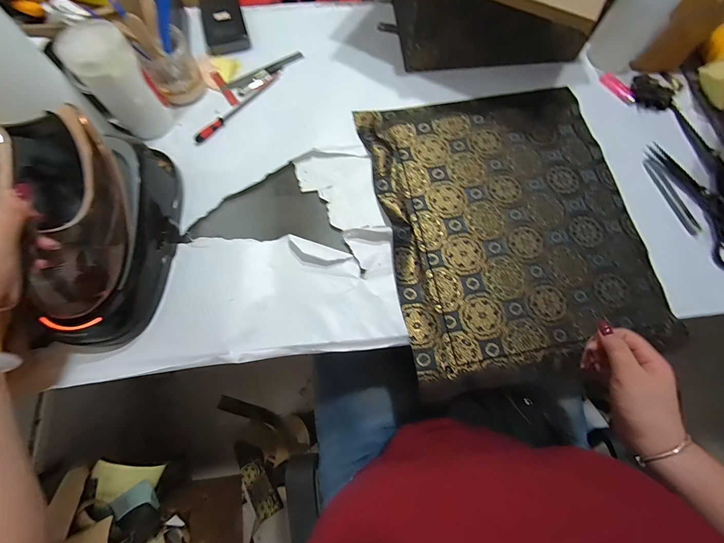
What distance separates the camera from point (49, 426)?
736mm

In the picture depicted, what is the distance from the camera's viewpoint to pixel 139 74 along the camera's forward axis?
48.3 centimetres

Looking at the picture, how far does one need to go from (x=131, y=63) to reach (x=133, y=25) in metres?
0.050

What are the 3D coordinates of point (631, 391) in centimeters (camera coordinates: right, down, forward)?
(27.9, 12.5, 33.7)

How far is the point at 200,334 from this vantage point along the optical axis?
44.8cm

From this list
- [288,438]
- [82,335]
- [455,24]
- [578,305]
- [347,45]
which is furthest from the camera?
[288,438]

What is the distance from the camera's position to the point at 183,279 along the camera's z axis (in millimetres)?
473

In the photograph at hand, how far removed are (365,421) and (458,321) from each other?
24.9 centimetres

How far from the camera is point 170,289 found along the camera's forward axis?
0.472 metres

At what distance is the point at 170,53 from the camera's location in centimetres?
53.0

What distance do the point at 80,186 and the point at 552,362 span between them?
0.636m

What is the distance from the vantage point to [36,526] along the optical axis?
26.5 centimetres

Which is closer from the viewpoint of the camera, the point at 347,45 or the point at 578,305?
the point at 578,305

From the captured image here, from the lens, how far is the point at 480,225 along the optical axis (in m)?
0.505

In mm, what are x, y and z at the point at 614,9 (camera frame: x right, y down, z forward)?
(456, -474, 588)

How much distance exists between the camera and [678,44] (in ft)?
1.899

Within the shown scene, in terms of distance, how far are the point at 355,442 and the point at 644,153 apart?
705 millimetres

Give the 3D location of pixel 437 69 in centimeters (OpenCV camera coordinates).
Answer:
(14.1, -37.7, 60.5)

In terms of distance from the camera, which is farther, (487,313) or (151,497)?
(151,497)

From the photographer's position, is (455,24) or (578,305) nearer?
(578,305)

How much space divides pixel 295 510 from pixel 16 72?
0.732 m

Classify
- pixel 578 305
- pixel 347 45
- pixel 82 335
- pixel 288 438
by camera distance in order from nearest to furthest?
pixel 82 335
pixel 578 305
pixel 347 45
pixel 288 438

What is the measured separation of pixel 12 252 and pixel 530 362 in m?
0.595
